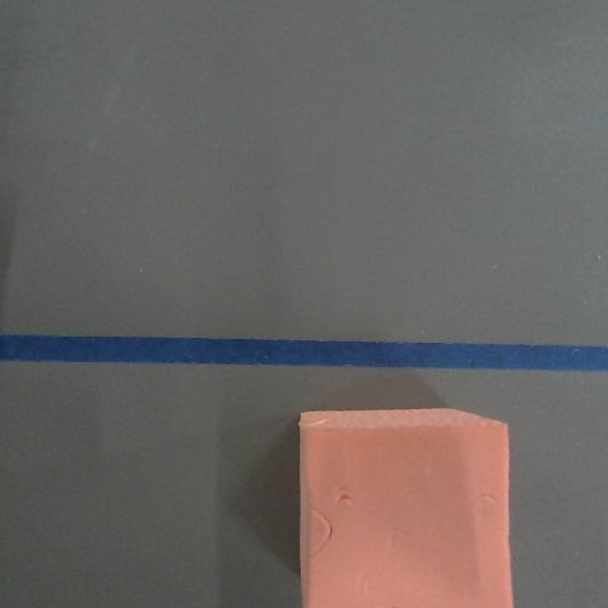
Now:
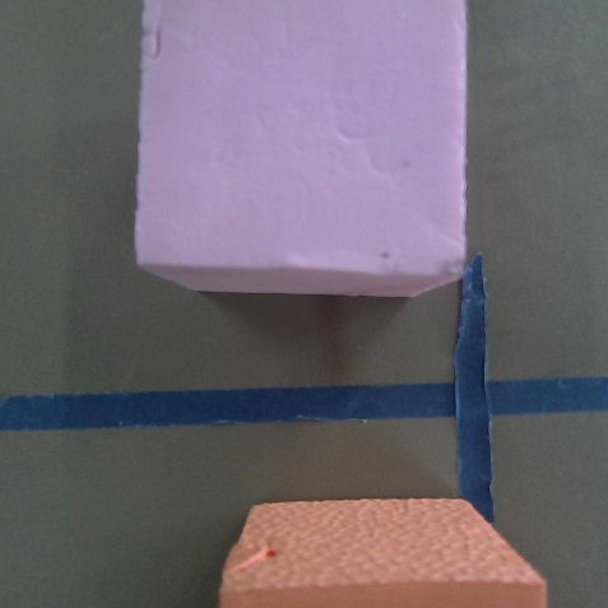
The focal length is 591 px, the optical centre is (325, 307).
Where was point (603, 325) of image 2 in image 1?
[15, 295]
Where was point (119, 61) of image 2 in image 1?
out of view
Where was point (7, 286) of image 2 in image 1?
out of view
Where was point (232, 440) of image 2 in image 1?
out of view
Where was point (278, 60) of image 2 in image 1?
out of view
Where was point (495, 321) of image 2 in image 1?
out of view
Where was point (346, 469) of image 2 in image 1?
out of view
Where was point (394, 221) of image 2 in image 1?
out of view
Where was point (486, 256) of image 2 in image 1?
out of view
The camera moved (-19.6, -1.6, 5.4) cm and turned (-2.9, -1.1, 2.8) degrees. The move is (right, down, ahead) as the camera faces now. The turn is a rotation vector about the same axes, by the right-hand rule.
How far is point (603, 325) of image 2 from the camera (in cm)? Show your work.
Match in image 1: (15, 295)
Lens distortion: small
With the camera's turn undone = (15, 295) rotated by (2.9, 1.1, -2.8) degrees = (28, 280)
Disparity in x = 28 - 603 = -575 px
Pixels from centre = 28 - 325 = -297 px
Depth = (focal length * move right - pixels from centre * move ahead) / disparity = (591 * (-19.6) - (-297) * 5.4) / (-575) = (-11583.6 - (-1603.8)) / (-575) = -9979.8 / (-575) = 17.4 cm
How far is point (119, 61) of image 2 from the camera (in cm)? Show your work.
Match in image 1: out of view, so can't triangulate
Estimated depth ≈ 17.2 cm
